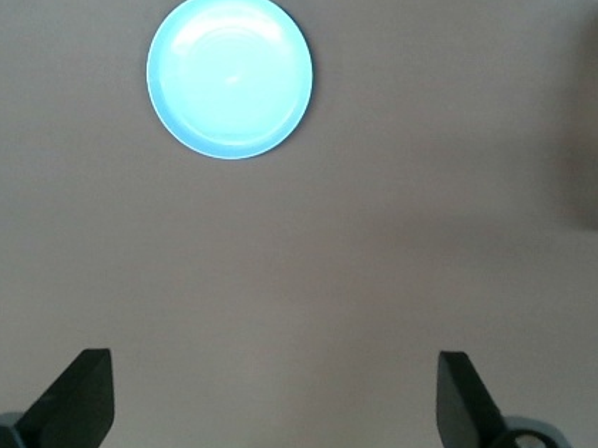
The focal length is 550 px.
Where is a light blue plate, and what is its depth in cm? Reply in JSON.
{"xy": [229, 76], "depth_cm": 61.8}
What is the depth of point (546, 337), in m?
0.661
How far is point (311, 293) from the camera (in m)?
0.668
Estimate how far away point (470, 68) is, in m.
0.608
